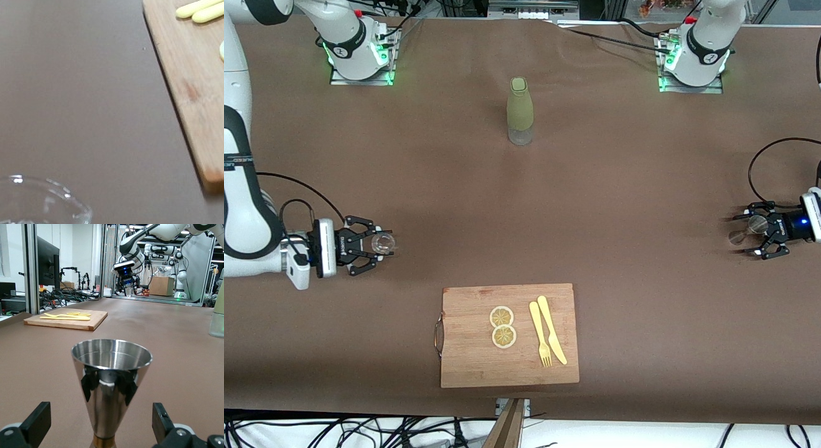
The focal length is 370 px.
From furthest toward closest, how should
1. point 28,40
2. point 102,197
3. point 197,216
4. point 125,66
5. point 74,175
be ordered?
point 28,40 → point 125,66 → point 74,175 → point 102,197 → point 197,216

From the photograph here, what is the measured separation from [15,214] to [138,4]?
42.8cm

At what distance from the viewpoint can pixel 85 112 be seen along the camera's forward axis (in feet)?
1.29

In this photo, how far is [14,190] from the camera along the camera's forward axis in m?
0.20

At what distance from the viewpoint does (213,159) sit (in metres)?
0.29

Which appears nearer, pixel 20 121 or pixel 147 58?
pixel 20 121

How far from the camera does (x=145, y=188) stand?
0.30 metres

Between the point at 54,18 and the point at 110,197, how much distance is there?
36.7 cm

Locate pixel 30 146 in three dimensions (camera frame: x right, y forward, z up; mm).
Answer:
(-84, 372, -35)

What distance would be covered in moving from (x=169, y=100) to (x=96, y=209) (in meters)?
0.14

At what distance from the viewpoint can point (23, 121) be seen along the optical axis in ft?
1.33

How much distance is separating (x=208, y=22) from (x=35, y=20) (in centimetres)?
28.4

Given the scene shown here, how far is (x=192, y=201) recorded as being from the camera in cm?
28.7

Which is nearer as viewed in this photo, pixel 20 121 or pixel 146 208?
pixel 146 208

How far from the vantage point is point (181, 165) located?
12.46 inches

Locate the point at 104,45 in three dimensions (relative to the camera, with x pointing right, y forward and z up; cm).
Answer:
(-1.1, 49.0, 8.5)

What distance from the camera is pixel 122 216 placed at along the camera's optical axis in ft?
0.94

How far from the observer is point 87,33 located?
525mm

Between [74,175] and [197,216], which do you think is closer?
[197,216]

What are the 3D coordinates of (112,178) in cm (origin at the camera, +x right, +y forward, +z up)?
(0.0, 31.9, -5.7)

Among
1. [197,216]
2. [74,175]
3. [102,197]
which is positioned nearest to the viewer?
[197,216]

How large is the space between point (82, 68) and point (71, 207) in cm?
27.4

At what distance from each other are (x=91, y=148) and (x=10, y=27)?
343mm
